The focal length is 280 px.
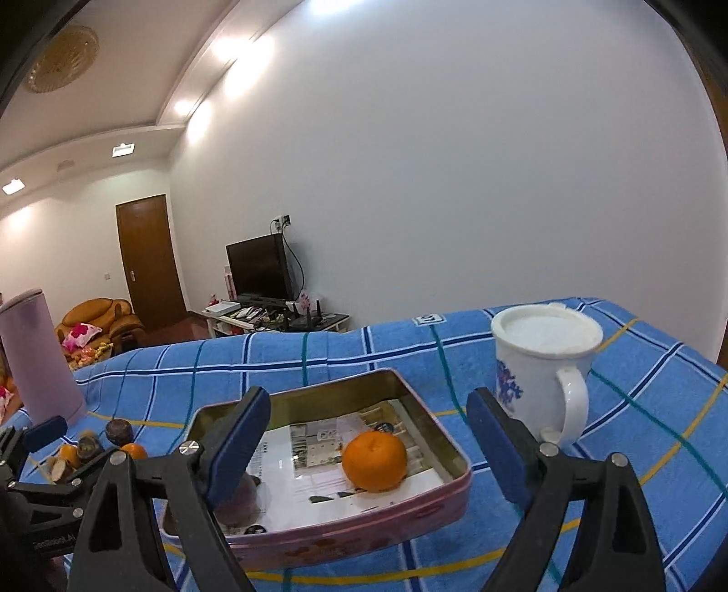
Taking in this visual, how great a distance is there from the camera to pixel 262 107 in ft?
5.205

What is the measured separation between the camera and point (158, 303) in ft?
11.420

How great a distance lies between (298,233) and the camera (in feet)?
5.685

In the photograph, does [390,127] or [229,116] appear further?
[229,116]

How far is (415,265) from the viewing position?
1.303 meters

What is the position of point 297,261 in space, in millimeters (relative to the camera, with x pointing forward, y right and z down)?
(1813, -465, -350)

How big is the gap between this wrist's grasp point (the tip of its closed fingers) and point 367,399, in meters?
0.157

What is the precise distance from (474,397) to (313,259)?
1.698 metres

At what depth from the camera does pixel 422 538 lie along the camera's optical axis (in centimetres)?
13.6

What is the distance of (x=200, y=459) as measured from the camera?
6.4 centimetres

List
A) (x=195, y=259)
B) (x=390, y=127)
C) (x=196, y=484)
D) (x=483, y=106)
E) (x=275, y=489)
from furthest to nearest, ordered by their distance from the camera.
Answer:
(x=195, y=259)
(x=390, y=127)
(x=483, y=106)
(x=275, y=489)
(x=196, y=484)

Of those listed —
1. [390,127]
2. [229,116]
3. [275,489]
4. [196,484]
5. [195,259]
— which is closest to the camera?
[196,484]

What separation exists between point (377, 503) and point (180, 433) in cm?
24.1

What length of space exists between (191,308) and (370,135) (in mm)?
3911

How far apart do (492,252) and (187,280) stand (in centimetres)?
408.4

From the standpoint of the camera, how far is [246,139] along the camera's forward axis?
5.915 ft

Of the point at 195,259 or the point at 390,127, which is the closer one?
the point at 390,127

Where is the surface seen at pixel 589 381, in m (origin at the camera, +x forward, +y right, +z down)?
(0.213, 0.228, 0.069)

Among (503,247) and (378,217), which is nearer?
(503,247)

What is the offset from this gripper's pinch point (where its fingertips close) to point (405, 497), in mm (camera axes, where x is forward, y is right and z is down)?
(40, 27, 96)

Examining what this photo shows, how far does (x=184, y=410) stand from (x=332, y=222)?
140.7 cm

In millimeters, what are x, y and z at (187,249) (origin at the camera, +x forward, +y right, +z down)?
(3243, -2510, -901)

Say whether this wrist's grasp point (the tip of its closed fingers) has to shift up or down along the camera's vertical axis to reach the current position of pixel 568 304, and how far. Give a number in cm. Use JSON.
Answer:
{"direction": "up", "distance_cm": 5.0}

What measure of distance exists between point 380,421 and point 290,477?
10.3cm

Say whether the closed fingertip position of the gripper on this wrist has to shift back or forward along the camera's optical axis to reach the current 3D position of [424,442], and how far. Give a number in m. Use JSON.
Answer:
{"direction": "forward", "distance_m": 0.091}

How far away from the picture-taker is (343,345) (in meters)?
0.325

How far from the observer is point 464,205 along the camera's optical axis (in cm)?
106.1
